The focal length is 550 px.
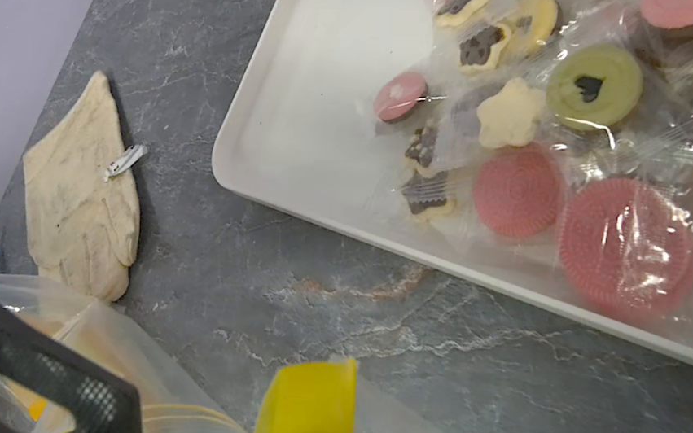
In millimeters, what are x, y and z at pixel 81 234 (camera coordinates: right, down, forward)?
(-223, 14, 432)

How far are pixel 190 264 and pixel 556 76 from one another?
25.2 centimetres

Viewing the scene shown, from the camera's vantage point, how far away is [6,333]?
0.409 ft

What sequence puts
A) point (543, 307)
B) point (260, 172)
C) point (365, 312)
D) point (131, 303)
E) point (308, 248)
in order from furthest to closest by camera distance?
1. point (131, 303)
2. point (260, 172)
3. point (308, 248)
4. point (365, 312)
5. point (543, 307)

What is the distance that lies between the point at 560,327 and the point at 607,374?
0.023 m

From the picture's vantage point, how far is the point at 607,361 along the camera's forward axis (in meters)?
0.236

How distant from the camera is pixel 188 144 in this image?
41.6cm

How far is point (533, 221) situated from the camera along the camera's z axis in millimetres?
245

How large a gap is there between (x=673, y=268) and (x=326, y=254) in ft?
0.541

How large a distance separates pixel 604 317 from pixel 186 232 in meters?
0.268

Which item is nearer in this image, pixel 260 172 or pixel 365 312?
pixel 365 312

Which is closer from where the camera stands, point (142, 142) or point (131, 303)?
point (131, 303)

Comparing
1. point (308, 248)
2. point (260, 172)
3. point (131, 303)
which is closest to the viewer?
point (308, 248)

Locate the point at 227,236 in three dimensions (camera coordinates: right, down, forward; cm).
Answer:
(-8.2, 1.2, 36.4)

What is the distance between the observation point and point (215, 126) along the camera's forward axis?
1.334ft

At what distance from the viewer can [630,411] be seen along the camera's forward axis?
0.746 ft

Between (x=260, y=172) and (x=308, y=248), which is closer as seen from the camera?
(x=308, y=248)

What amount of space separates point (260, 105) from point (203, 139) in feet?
0.209

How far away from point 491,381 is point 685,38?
144 millimetres

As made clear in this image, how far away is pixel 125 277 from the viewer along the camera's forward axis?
0.395 meters

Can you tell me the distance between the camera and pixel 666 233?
0.209m

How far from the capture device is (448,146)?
0.891 feet

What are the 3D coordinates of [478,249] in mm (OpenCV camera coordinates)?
(59, 14, 268)
